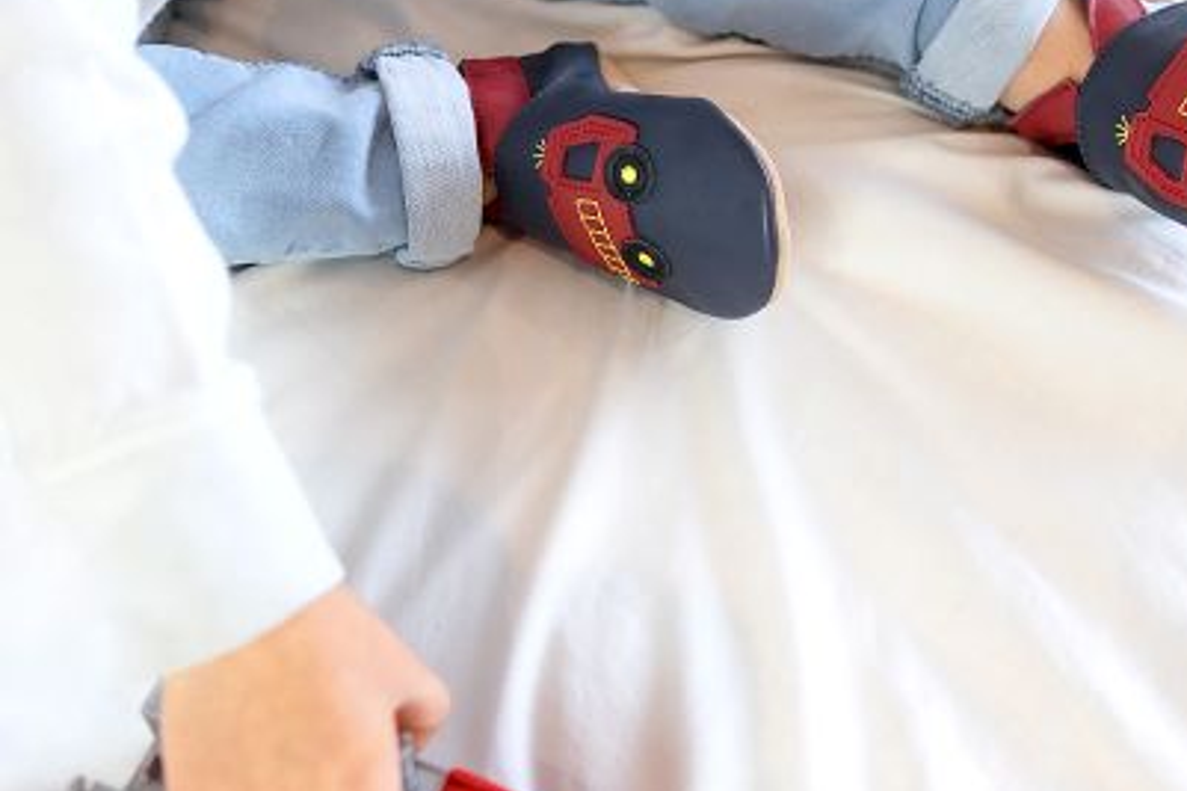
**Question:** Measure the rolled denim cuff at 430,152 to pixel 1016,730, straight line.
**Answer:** 25.7 cm.

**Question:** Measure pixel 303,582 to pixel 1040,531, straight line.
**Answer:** 22.3 cm.

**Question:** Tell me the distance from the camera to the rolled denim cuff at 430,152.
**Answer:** 83.1 cm.

